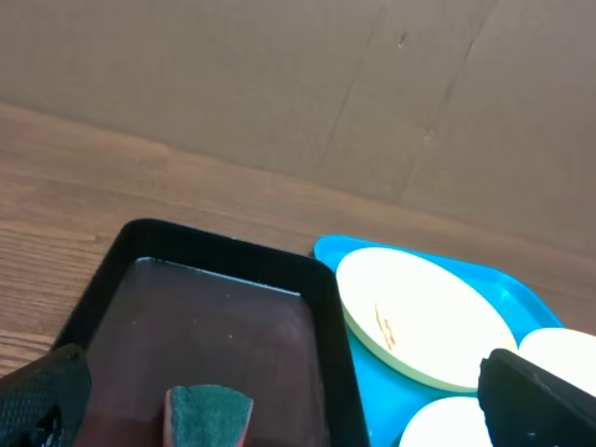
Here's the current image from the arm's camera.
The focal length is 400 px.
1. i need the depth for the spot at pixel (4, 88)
0.527 m
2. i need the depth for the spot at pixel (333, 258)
0.457 m
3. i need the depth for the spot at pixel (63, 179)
0.426 m
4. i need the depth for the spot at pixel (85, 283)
0.314 m
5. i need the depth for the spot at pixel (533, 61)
0.590 m
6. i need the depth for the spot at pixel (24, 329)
0.263 m
